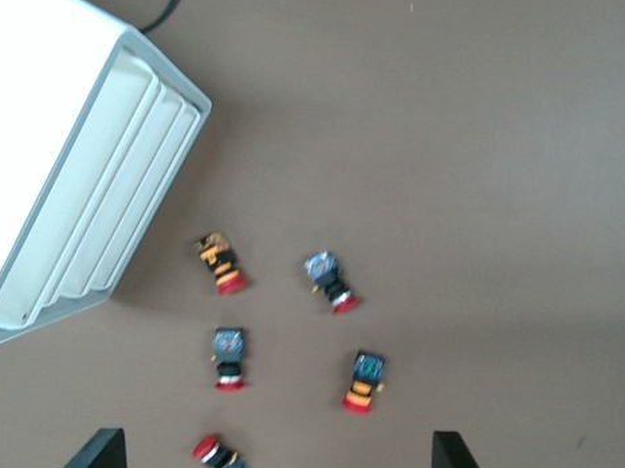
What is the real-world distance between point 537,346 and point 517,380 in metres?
0.05

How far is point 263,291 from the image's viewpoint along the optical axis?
0.67m

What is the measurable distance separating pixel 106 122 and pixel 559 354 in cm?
59.8

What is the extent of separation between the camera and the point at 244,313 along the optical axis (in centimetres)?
67.0

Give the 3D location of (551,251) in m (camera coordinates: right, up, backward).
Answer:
(0.305, -0.023, -0.660)

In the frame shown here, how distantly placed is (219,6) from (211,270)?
32.6cm

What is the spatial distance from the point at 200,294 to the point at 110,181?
221 mm

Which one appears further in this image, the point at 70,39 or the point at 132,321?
the point at 132,321

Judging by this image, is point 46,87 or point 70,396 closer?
point 46,87

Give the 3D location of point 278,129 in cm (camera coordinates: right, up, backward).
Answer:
(-4.3, 13.0, -66.0)

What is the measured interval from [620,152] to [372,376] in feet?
1.37

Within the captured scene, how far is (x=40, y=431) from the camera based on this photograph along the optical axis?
0.68 meters

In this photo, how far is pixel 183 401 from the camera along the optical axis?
676 millimetres

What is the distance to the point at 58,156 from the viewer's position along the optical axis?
15.01 inches

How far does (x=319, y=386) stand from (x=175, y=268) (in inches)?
9.57

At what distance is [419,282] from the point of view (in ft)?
2.18

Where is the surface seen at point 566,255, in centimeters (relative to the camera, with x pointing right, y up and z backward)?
(32.4, -2.8, -66.0)

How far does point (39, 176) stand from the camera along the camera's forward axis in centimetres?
38.1

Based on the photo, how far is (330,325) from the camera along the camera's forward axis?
668mm

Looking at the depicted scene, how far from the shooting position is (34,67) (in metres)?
0.38

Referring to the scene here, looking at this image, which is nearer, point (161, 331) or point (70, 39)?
point (70, 39)
